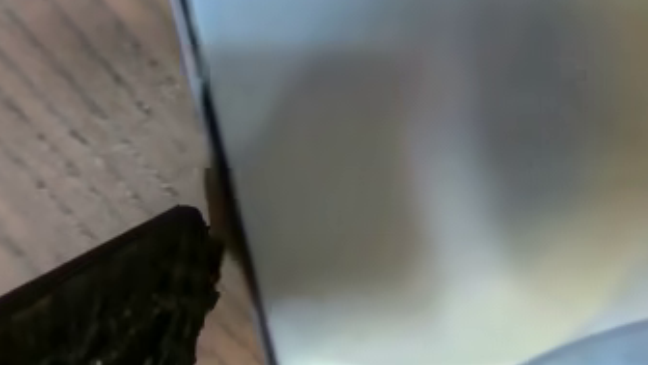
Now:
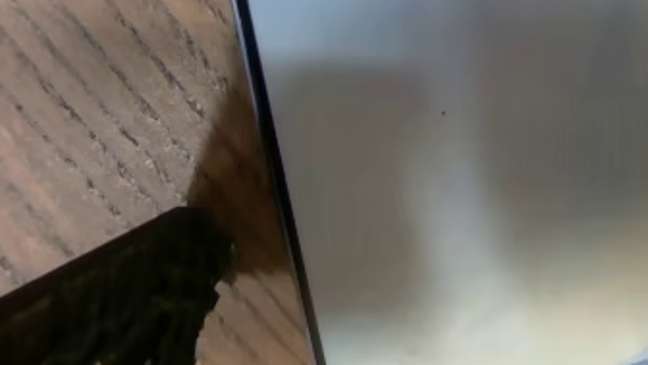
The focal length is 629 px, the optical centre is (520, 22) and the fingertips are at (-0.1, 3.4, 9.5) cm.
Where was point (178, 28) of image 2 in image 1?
[125, 30]
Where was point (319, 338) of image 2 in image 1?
[267, 327]
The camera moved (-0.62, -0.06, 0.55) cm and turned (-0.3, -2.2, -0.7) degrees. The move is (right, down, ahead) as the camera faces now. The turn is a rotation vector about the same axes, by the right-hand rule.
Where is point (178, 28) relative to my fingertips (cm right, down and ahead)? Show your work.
Same point in image 1: (125, 30)
Lens distortion: small
Corrected for the turn = (125, 30) rotated by (0.3, 2.2, 0.7) degrees = (158, 22)
Parallax in x = 158 - 178 = -20 px
Pixels from centre = 158 - 520 = -362 px
Depth = (focal length * move right - pixels from centre * move ahead) / parallax = (629 * (-0.62) - (-362) * 0.55) / (-20) = (-389.98 - (-199.1)) / (-20) = -190.88 / (-20) = 9.5 cm
Right of the camera = (x - centre x) * depth / focal length = (178 - 520) * 9.5 / 629 = -5.2 cm
Down from the camera = (y - centre y) * depth / focal length = (28 - 22) * 9.5 / 629 = 0.1 cm
From the fingertips = (right, down, depth) - fingertips = (-5.2, 0.1, 9.5) - (-0.1, 3.4, 9.5) = (-5.1, -3.3, 0.0) cm
If I closed now, would that point be between the fingertips? no
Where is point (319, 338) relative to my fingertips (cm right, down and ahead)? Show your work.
Same point in image 1: (267, 327)
Lens distortion: small
Corrected for the turn = (267, 327) rotated by (0.3, 2.2, 0.7) degrees = (292, 316)
Parallax in x = 292 - 319 = -27 px
Pixels from centre = 292 - 520 = -228 px
Depth = (focal length * move right - pixels from centre * move ahead) / parallax = (629 * (-0.62) - (-228) * 0.55) / (-27) = (-389.98 - (-125.4)) / (-27) = -264.58 / (-27) = 9.8 cm
Right of the camera = (x - centre x) * depth / focal length = (319 - 520) * 9.8 / 629 = -3.1 cm
Down from the camera = (y - centre y) * depth / focal length = (338 - 22) * 9.8 / 629 = 4.9 cm
From the fingertips = (right, down, depth) - fingertips = (-3.1, 4.9, 9.8) - (-0.1, 3.4, 9.5) = (-3.0, 1.5, 0.3) cm
If I closed now, would that point be between the fingertips? maybe
